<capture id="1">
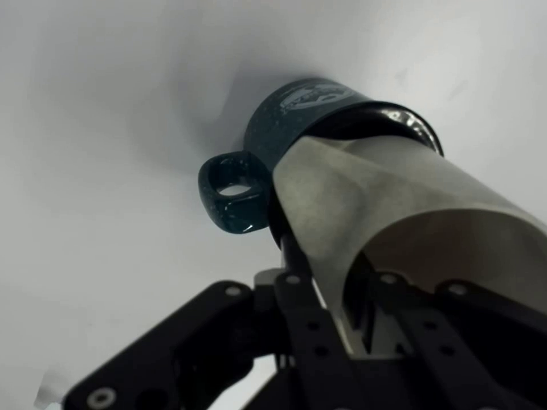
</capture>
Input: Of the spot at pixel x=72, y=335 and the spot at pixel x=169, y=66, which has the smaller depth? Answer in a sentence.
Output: I'd say the spot at pixel x=169, y=66.
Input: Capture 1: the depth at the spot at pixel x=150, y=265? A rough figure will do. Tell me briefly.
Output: Around 0.33m.
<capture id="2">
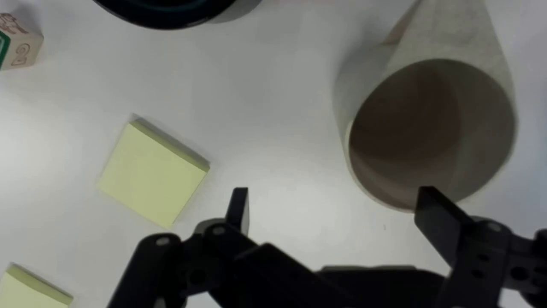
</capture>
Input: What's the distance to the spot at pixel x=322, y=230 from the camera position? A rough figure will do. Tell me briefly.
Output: Roughly 0.30m.
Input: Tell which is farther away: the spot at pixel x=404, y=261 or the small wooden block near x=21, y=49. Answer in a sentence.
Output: I think the spot at pixel x=404, y=261.
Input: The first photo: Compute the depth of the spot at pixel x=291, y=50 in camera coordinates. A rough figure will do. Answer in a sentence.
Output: It's about 0.28m away.
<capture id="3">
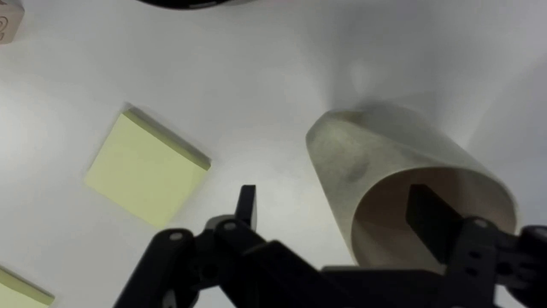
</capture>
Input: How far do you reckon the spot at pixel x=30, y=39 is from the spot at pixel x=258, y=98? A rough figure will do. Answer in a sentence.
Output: It comes to 0.17m.
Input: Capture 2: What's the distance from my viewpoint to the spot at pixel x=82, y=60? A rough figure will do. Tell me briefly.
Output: Looks like 0.26m.
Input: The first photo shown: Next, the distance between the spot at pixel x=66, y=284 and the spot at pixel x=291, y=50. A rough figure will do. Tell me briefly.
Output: Around 0.24m, point to point.
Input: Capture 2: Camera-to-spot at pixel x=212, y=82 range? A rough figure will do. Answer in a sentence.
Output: I'd say 0.25m.
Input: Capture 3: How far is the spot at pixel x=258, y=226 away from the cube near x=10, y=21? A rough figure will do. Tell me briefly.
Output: Approximately 0.24m.
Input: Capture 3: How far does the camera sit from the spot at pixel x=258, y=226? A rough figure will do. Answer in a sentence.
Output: It's roughly 0.29m from the lens.
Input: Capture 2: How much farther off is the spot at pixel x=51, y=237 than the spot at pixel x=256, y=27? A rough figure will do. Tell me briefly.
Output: Around 0.10m, I think.
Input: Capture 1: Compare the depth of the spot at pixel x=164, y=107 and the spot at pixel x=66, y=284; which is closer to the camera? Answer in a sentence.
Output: It's the spot at pixel x=164, y=107.
